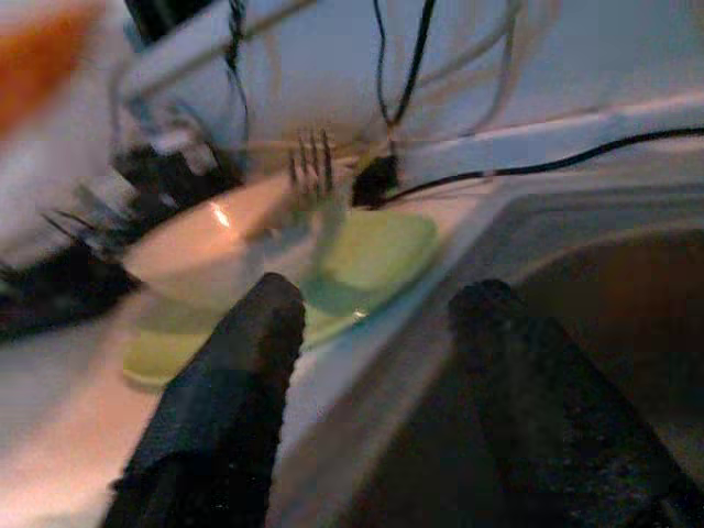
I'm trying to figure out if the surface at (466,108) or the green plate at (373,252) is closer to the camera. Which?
The closer one is the green plate at (373,252).

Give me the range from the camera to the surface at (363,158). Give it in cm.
That's 45.2 centimetres.

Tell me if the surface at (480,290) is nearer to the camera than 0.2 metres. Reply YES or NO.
YES.

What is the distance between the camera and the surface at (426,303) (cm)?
Depth: 25.6 centimetres.

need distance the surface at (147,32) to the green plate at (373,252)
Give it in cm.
It's about 55.6 centimetres.

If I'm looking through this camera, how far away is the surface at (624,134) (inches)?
Its depth is about 12.7 inches.

